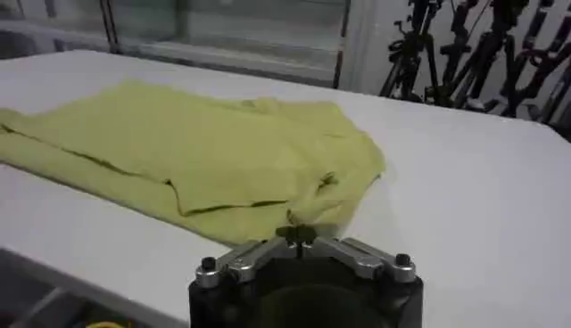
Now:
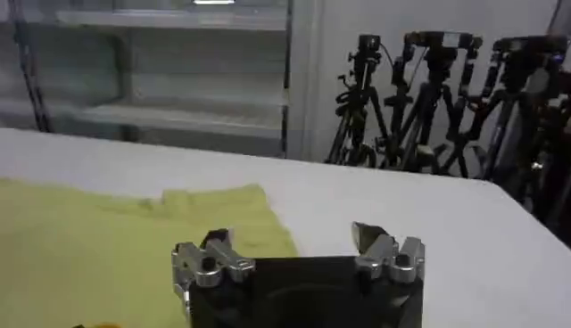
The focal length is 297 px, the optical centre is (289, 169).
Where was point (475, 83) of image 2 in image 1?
[544, 34]
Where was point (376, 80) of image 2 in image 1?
[434, 27]
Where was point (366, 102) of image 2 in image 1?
[421, 49]
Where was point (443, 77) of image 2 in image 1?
[509, 26]
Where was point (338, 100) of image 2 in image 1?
[391, 48]
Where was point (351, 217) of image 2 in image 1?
[405, 136]
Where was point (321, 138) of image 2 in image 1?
[368, 88]
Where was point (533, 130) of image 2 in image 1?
out of view
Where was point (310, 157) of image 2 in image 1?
hidden
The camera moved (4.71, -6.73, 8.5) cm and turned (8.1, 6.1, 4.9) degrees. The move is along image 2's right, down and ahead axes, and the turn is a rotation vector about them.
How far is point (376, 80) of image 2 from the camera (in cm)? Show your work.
Same point in image 1: (434, 27)
Lens distortion: small
Without the rotation = (434, 27) rotated by (-8.1, -6.1, -4.9) degrees = (380, 71)
Disparity in y = 71 - 80 = -9 px, too small to triangulate
Depth by eye: about 144.0 cm
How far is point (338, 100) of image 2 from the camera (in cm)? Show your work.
Same point in image 1: (391, 48)
Lens distortion: small
Without the rotation = (391, 48) rotated by (-8.1, -6.1, -4.9) degrees = (345, 91)
Disparity in y = 91 - 100 = -9 px, too small to triangulate
Depth by eye: about 126.8 cm
